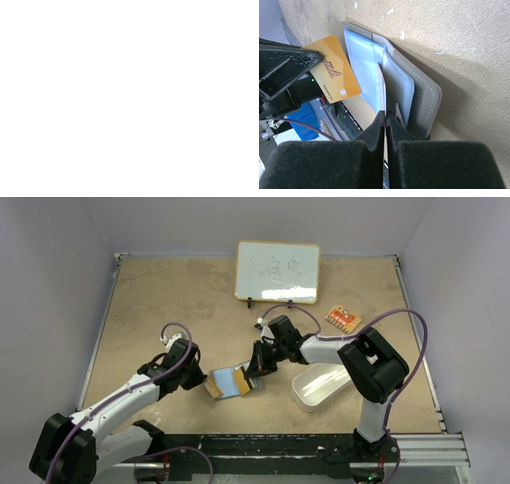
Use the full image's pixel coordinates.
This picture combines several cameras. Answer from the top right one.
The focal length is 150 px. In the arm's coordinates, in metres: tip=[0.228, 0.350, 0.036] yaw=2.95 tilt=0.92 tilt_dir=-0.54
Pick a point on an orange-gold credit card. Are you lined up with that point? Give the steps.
Orange-gold credit card: pixel (334, 68)
Where the gripper would land if lowered vertically: (392, 109)
Gap right in the picture: about -0.104 m
Gap up in the picture: about 0.010 m
Picture right, in the arm's axes = (cos(yaw), sin(yaw)) = (cos(2.95), sin(2.95)) = (-0.982, 0.190)
Picture up, in the arm's axes = (-sin(yaw), cos(yaw)) = (-0.190, -0.982)
Move = gap right * picture right + gap up * picture up = -0.104 * (-0.982, 0.190) + 0.010 * (-0.190, -0.982) = (0.100, -0.030) m
New position = tip + move = (0.228, 0.350) + (0.100, -0.030) = (0.328, 0.320) m
Length of the move = sqrt(0.100^2 + (-0.030)^2) = 0.104 m
Lined up (within 0.02 m)? 0.104 >= 0.02, so no
